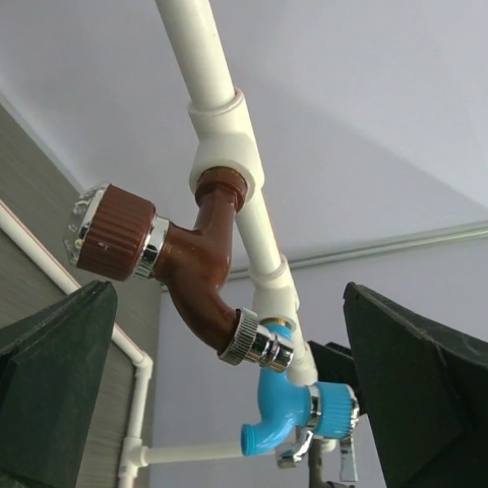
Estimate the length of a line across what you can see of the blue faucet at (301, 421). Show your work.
Real size ≈ 5.9 cm
Edges: (260, 413), (349, 431)
Size in pixels = sqrt((349 - 260)^2 + (431 - 413)^2) = 91 px
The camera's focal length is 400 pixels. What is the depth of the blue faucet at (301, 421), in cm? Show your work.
Depth = focal length * real size / size in pixels = 400 * 5.9 / 91 = 25.9 cm
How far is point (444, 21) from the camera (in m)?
0.556
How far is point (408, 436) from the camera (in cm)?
9.6
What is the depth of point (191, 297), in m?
0.160
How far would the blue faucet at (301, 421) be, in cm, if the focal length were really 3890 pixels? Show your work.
Depth = focal length * real size / size in pixels = 3890 * 5.9 / 91 = 252.2 cm
